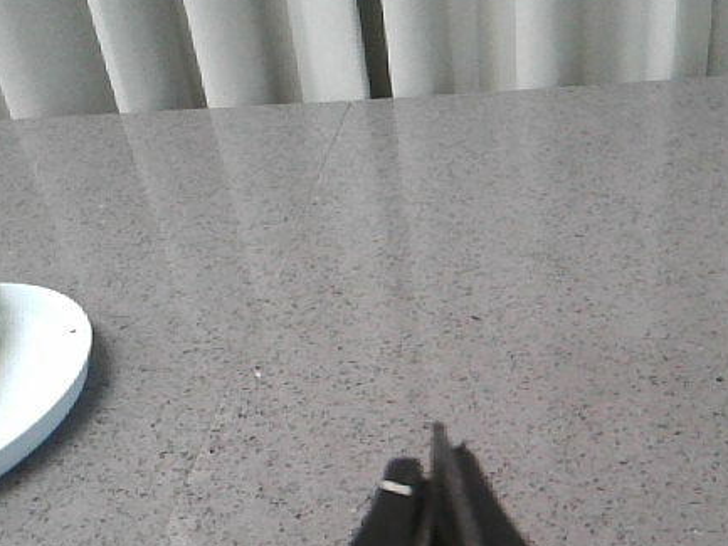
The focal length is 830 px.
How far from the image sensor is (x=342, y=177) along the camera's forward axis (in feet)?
2.055

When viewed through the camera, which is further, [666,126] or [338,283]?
[666,126]

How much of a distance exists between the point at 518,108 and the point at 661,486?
1.468 feet

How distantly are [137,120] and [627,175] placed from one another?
1.500 feet

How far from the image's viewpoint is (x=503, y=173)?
59.8cm

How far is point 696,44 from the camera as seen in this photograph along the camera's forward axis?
713 mm

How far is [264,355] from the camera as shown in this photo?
0.438 m

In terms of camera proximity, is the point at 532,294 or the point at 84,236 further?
the point at 84,236

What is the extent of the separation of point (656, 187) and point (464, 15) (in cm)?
28.0

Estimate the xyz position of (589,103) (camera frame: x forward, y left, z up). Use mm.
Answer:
(698, -192, 145)

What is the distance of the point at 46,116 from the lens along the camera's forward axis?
2.732 ft

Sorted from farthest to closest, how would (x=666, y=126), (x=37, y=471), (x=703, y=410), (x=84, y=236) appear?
(x=666, y=126)
(x=84, y=236)
(x=37, y=471)
(x=703, y=410)

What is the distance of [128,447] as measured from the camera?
38.9 cm

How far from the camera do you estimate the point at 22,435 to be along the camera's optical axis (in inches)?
14.77

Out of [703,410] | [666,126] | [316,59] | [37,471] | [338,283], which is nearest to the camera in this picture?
[703,410]

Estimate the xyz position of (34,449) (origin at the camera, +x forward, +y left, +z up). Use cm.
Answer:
(39.0, 15.0, -8.1)

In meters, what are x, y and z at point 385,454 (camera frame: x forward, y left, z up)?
(0.362, -0.010, -0.080)

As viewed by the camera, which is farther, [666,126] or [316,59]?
[316,59]

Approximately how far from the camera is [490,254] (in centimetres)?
50.0

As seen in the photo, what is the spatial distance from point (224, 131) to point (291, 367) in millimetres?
366

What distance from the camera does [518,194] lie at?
1.855ft

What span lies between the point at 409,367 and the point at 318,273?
0.115 metres

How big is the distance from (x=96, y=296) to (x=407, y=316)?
7.72 inches
